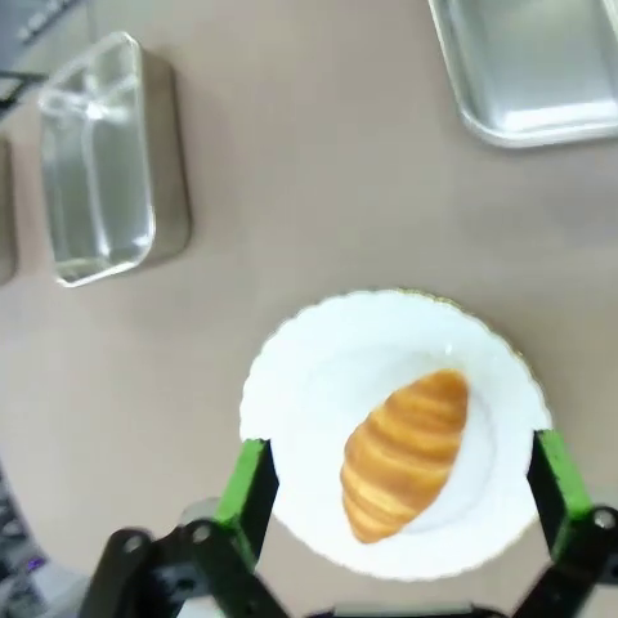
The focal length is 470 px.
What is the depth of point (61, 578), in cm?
120.5
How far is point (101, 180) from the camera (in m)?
0.348
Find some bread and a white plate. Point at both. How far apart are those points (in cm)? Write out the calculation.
Bread: at (399, 453), depth ≈ 27.3 cm
White plate: at (357, 346), depth ≈ 30.3 cm
Gap across the image ≈ 6.9 cm
Depth gap = 30.3 − 27.3 = 3.0 cm
Straight-line distance = √(gap across the image² + depth gap²) = √(6.9² + 3.0²) = 7.5 cm
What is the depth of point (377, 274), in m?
0.301
